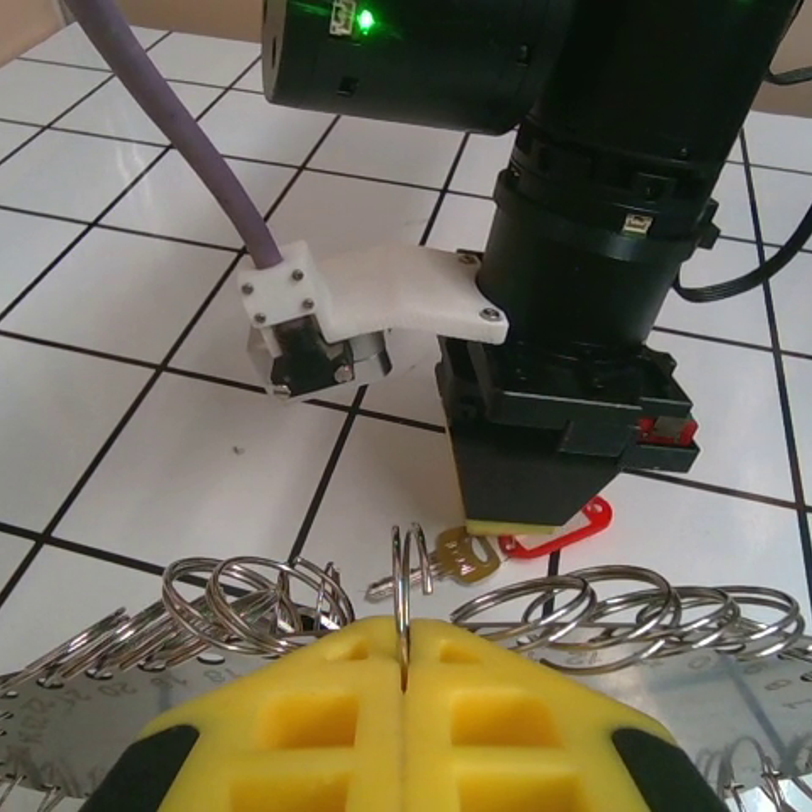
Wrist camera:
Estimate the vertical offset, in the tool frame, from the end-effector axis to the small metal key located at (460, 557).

Down 9.7 centimeters

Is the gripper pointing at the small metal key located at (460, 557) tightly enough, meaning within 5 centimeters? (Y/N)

N

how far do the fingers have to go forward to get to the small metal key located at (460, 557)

Approx. 14.2 centimeters

